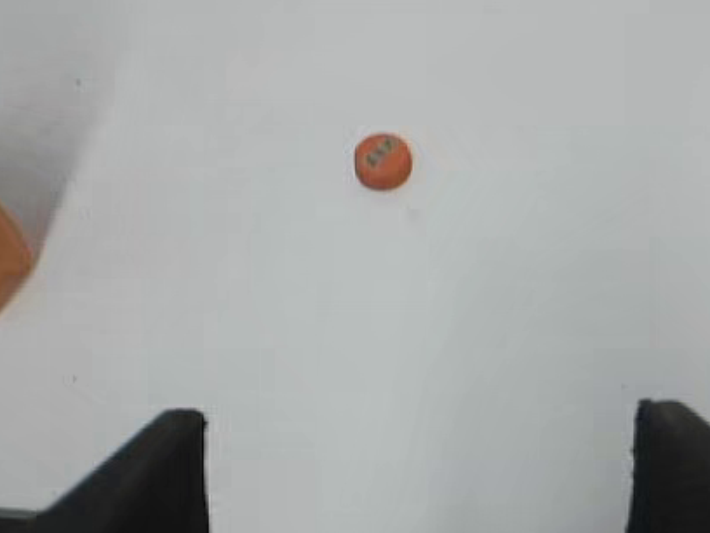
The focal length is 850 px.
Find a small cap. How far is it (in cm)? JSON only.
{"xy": [381, 154], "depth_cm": 41.7}
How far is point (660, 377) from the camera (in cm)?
36.4
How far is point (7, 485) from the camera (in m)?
0.36
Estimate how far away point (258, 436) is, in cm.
36.4
